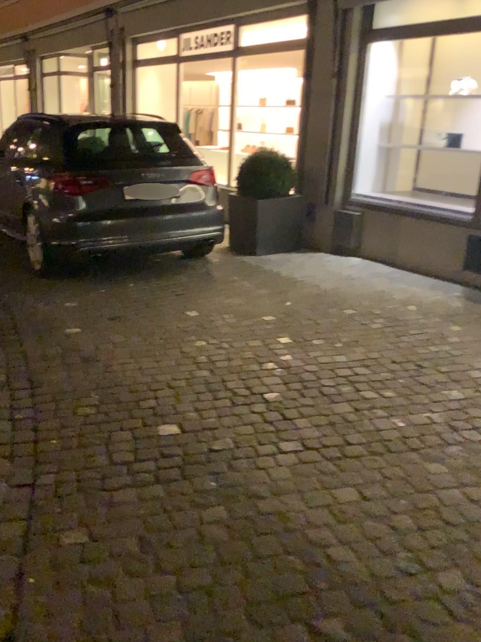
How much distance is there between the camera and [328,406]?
3010 mm

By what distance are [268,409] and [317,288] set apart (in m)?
2.18

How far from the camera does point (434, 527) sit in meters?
2.15

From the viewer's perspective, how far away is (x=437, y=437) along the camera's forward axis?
107 inches

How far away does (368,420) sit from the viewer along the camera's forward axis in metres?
2.87

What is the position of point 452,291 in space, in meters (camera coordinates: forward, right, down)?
(4.93, 1.71, -0.24)

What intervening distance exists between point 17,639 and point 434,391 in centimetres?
226

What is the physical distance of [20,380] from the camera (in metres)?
3.25

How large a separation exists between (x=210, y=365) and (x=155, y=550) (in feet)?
5.13

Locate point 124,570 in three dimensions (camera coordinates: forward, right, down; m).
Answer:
(1.92, -0.36, 0.78)

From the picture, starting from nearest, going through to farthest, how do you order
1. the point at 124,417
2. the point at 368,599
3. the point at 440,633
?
the point at 440,633 → the point at 368,599 → the point at 124,417

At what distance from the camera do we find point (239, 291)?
193 inches

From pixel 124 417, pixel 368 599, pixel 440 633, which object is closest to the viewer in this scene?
pixel 440 633

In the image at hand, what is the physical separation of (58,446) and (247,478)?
33.2 inches

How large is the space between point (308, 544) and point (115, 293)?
316cm

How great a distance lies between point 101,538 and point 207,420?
2.97 ft

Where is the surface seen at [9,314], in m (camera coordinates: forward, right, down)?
(4.27, -1.64, -0.05)

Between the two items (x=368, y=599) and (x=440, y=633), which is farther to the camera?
(x=368, y=599)

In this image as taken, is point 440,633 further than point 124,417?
No

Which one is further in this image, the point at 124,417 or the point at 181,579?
the point at 124,417

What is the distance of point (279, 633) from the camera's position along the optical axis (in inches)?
66.6

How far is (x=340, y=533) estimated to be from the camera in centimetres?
210

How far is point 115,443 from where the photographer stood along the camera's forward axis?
8.71 ft
